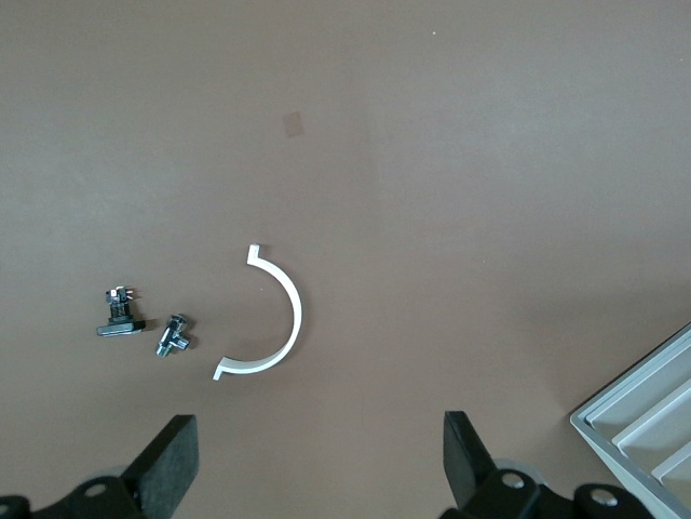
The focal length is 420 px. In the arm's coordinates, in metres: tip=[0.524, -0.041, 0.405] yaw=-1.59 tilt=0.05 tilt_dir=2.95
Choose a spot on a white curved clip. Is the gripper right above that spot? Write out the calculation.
White curved clip: pixel (229, 364)
Spot straight below the gripper: (344, 268)
Offset right in the picture: about -0.162 m
Offset up in the picture: about -0.130 m
Picture right, in the arm's axes = (cos(yaw), sin(yaw)) = (cos(-1.59), sin(-1.59)) = (-0.019, -1.000)
Picture up, in the arm's axes = (-sin(yaw), cos(yaw)) = (1.000, -0.019)
Move = offset right * picture right + offset up * picture up = -0.162 * (-0.019, -1.000) + (-0.130) * (1.000, -0.019) = (-0.127, 0.164) m
Goal = tip + move = (0.524, -0.041) + (-0.127, 0.164) = (0.397, 0.123) m
Distance to move = sqrt((-0.127)^2 + 0.164^2) = 0.207 m
Lined up (within 0.02 m)? 0.207 >= 0.02, so no
